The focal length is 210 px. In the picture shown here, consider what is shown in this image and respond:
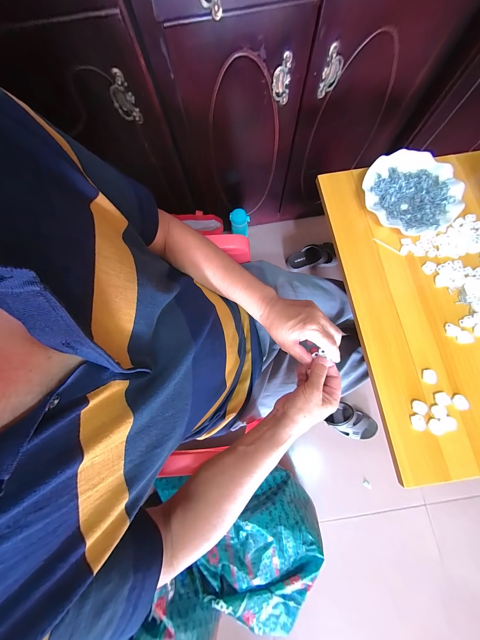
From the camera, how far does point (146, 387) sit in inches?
8.71

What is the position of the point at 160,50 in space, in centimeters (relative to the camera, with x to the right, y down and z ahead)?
(-14.6, -49.6, 39.4)

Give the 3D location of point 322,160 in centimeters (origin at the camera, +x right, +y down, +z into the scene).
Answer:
(26.2, -51.0, 68.1)

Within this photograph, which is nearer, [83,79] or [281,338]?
[281,338]

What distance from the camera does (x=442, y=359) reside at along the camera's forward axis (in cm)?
37.3

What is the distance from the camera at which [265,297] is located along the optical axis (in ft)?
1.15

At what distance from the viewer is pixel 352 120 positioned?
58.1 centimetres

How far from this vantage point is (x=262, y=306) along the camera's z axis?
1.143 feet

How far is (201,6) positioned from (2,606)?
2.419 ft

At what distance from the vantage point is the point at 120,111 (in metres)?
0.44

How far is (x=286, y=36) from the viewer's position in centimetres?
41.6

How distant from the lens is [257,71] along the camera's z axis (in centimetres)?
45.6

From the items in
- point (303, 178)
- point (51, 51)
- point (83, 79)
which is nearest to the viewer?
point (51, 51)

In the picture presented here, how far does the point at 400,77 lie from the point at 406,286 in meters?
0.57

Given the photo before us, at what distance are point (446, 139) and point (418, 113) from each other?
143mm

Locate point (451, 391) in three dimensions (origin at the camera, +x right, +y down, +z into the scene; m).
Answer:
(0.358, 0.120, 0.361)

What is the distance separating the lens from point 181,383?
0.877 ft

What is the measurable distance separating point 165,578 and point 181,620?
15.71 inches

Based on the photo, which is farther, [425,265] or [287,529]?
[287,529]

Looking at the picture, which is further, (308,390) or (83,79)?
(83,79)

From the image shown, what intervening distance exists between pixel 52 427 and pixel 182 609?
670 millimetres

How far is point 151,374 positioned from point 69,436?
0.275 feet

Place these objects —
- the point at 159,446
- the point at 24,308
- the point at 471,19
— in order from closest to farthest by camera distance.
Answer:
the point at 24,308, the point at 159,446, the point at 471,19
